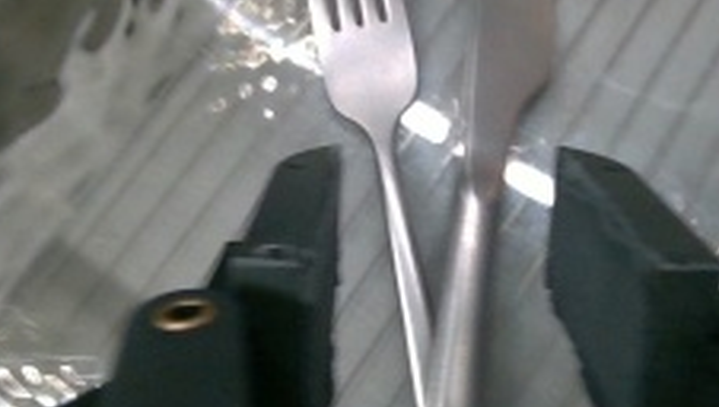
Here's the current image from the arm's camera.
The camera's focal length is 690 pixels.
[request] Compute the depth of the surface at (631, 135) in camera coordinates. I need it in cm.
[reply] Looks like 16.0 centimeters.
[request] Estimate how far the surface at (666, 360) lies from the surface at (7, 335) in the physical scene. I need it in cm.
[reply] About 15.0 centimeters, straight-line.
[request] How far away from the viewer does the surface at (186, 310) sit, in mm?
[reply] About 70 millimeters.
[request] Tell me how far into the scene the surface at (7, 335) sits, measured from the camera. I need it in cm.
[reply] 16.7 centimeters from the camera.
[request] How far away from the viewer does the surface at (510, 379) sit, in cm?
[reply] Roughly 15.2 centimeters.
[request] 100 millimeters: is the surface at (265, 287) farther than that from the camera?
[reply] Nope.
